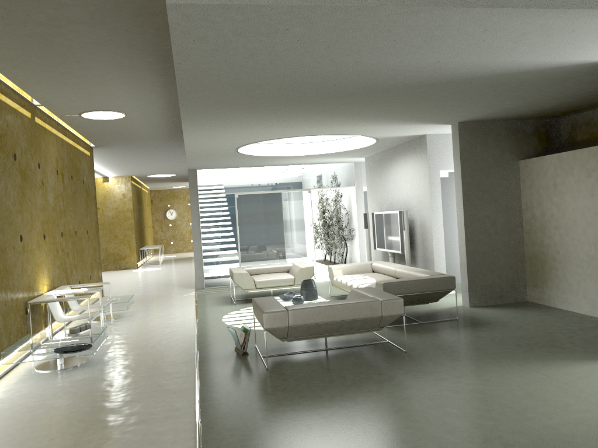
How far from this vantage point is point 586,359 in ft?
15.7

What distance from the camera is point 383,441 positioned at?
3.36m

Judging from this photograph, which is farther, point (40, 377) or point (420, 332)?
point (420, 332)

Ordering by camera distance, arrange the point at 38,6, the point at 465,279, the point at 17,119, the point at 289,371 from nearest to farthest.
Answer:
the point at 38,6, the point at 289,371, the point at 17,119, the point at 465,279

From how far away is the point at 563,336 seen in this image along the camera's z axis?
18.4ft

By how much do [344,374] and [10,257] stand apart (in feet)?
13.2

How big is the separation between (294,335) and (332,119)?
2.87 m

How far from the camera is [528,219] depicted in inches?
298

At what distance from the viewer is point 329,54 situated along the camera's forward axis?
12.8 ft

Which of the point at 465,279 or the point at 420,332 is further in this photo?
the point at 465,279

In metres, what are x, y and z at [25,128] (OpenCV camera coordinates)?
(-3.60, -1.27, 6.82)

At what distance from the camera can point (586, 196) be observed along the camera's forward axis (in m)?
6.43

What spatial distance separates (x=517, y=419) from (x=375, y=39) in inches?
111

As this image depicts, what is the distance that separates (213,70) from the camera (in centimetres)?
411

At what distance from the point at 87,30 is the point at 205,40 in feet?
6.16

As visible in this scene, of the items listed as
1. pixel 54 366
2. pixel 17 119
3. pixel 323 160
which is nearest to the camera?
pixel 54 366

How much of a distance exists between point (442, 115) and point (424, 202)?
7.18 ft

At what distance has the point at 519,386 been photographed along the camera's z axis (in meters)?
4.20

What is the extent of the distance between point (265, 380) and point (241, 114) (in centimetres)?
294

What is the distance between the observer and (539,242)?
24.2 feet

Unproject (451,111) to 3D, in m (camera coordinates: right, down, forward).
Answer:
(1.95, -1.44, 6.63)

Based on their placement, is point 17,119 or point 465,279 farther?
point 465,279

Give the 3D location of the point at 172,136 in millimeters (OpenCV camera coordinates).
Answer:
(-2608, -1801, 10681)
